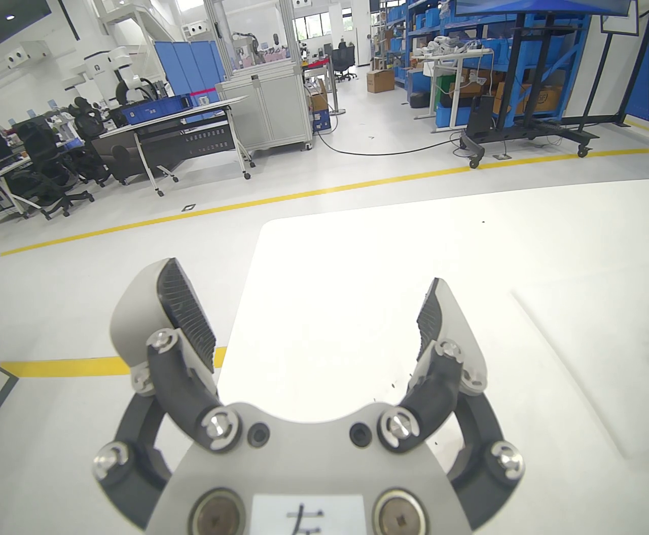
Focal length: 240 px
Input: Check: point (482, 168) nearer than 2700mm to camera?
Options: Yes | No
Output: Yes
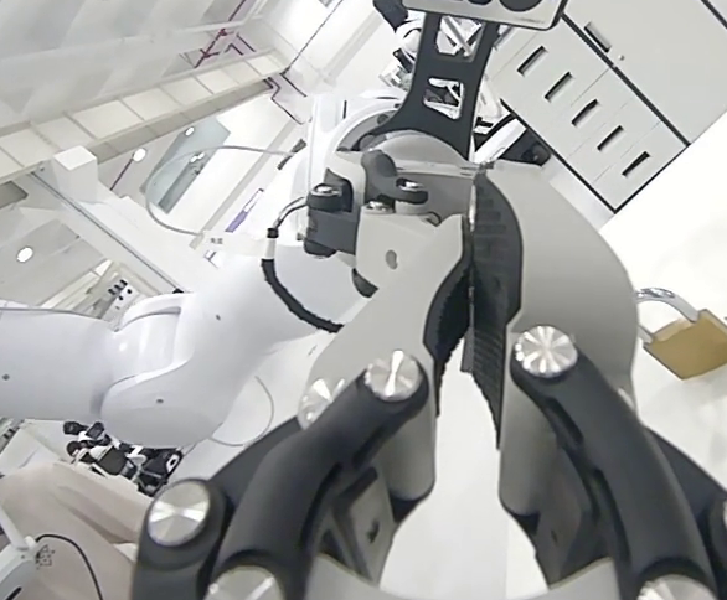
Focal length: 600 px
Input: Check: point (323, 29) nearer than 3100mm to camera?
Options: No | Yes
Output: No
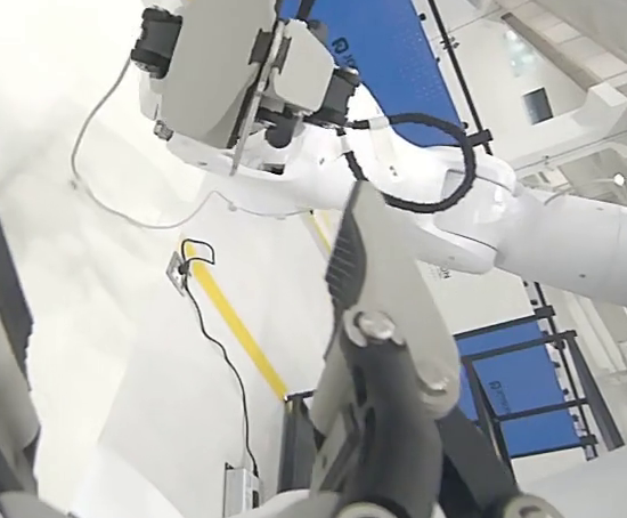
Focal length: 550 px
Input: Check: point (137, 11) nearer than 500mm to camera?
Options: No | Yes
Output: No
